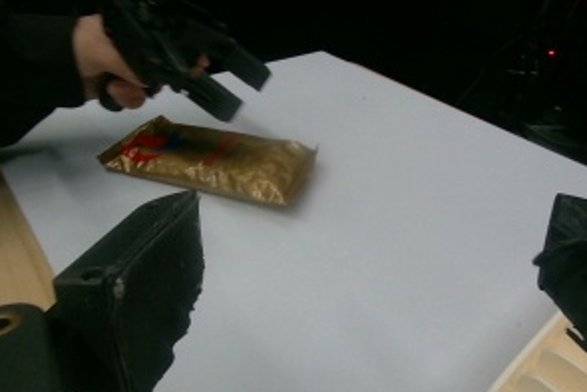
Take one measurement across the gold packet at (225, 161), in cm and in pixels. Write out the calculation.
Real size ≈ 18.8 cm
Edge pixels: (117, 141), (307, 177)
Size in the image = √((307 - 117)² + (177 - 141)²) = 193 px
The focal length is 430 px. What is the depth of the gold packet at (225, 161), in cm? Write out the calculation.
Depth = focal length × real size / size in the image = 430 × 18.8 / 193 = 41.9 cm
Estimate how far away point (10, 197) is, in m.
0.393
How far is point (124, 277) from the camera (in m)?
0.065
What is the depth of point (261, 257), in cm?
33.5
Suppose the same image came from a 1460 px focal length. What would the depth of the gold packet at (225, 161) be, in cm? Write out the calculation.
Depth = focal length × real size / size in the image = 1460 × 18.8 / 193 = 142.2 cm
